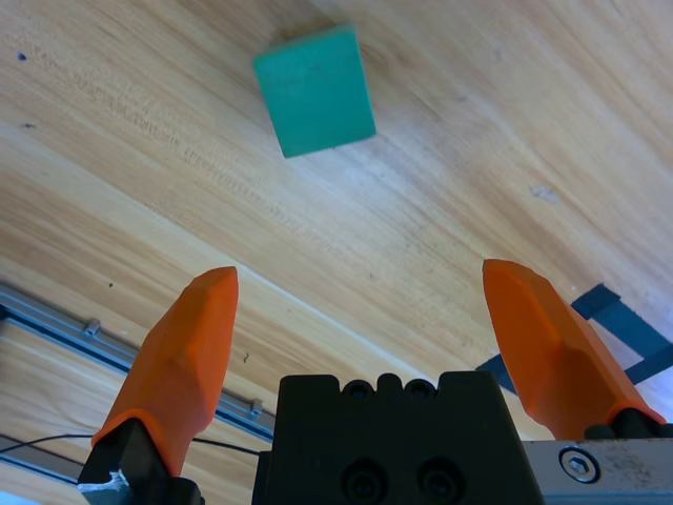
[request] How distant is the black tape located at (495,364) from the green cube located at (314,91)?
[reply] 23.3 cm
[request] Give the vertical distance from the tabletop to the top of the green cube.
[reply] 4.2 cm
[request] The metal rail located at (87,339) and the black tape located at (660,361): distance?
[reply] 40.1 cm
